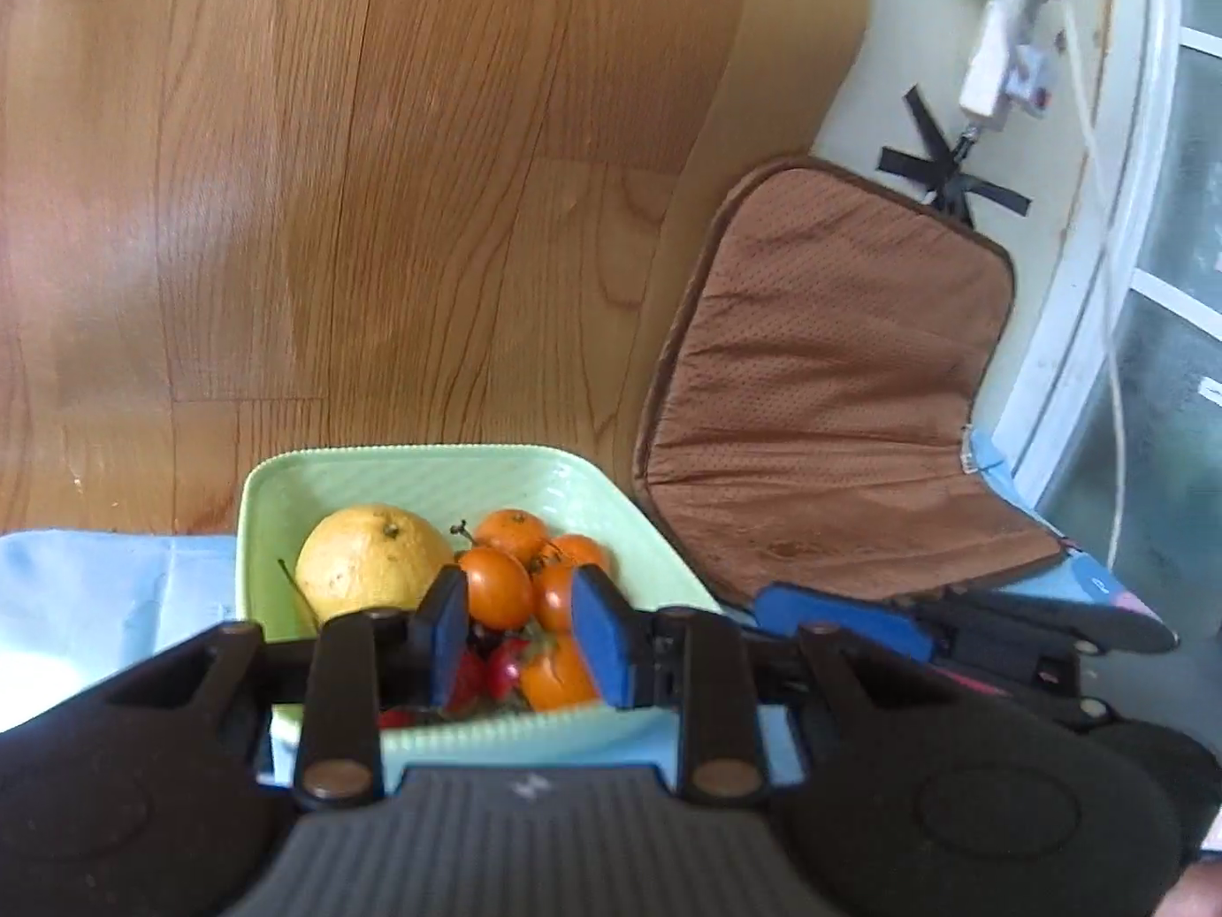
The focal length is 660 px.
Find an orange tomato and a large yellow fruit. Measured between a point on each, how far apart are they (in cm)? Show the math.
Orange tomato: at (497, 584), depth ≈ 24.1 cm
Large yellow fruit: at (370, 556), depth ≈ 23.2 cm
Offset across the image ≈ 4.7 cm
Depth offset = 24.1 - 23.2 = 0.9 cm
Total distance = sqrt(offset across the image^2 + depth offset^2) = sqrt(4.7^2 + 0.9^2) = 4.8 cm
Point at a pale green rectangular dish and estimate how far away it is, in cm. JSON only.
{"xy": [448, 485], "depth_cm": 32.9}
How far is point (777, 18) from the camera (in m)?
0.283
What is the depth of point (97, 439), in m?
0.308
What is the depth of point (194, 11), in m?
0.217
